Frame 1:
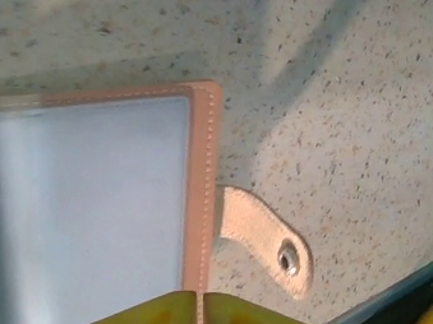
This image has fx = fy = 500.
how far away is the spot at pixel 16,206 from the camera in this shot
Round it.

approx. 13 cm

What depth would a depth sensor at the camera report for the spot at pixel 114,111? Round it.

approx. 14 cm

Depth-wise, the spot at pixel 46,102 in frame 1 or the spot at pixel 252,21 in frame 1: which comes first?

the spot at pixel 46,102 in frame 1

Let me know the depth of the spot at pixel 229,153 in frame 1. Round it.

approx. 20 cm

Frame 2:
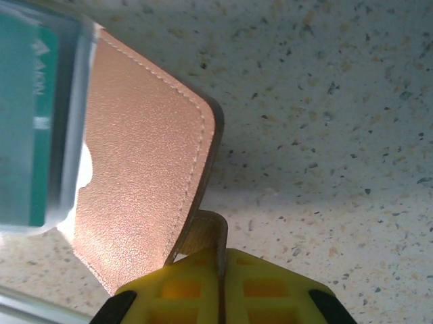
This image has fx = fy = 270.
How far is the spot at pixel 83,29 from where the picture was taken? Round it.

approx. 8 cm

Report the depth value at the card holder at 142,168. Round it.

approx. 9 cm

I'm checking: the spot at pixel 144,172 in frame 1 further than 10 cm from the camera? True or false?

true

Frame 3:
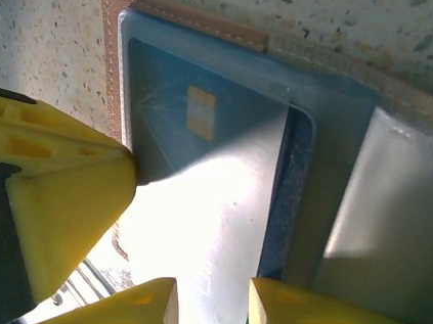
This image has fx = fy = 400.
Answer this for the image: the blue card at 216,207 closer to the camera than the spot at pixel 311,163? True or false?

false

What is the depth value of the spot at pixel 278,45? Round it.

approx. 8 cm

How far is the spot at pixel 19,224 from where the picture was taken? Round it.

approx. 8 cm

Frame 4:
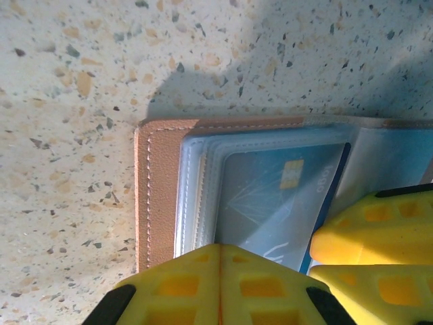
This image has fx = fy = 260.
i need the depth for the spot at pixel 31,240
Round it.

approx. 7 cm

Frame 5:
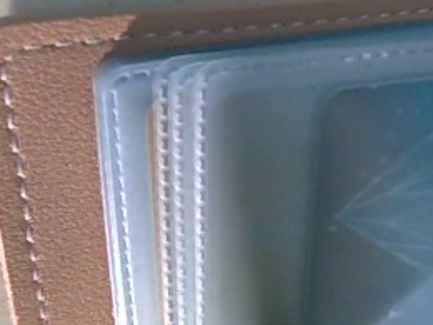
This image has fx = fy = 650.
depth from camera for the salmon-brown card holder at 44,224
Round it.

approx. 8 cm

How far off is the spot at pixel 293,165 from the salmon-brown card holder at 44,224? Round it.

approx. 3 cm

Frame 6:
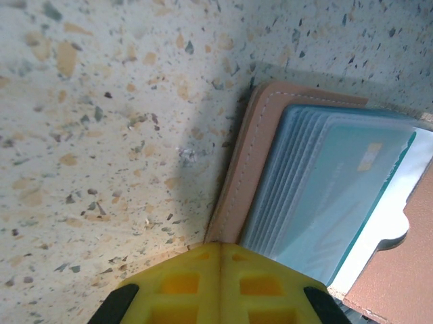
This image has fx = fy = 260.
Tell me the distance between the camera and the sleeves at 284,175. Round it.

approx. 8 cm

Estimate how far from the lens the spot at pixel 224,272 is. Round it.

approx. 7 cm

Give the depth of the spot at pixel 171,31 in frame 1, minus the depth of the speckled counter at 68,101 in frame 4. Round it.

10 cm

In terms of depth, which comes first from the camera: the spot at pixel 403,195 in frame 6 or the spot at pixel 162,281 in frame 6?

the spot at pixel 162,281 in frame 6

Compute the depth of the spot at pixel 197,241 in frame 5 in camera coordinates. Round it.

approx. 9 cm

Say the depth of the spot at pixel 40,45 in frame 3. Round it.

approx. 17 cm

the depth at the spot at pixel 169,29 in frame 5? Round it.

approx. 8 cm

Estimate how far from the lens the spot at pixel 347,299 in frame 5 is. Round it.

approx. 10 cm

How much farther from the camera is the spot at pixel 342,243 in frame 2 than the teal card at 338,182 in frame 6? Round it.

3 cm

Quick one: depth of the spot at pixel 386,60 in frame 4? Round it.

approx. 10 cm

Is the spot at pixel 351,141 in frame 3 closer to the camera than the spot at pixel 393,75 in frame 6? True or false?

true

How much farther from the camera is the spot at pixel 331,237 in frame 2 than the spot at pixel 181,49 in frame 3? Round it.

4 cm

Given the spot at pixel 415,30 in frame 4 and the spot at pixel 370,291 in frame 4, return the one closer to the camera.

the spot at pixel 370,291 in frame 4

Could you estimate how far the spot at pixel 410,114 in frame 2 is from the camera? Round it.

approx. 10 cm

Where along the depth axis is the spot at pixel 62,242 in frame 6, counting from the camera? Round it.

approx. 6 cm

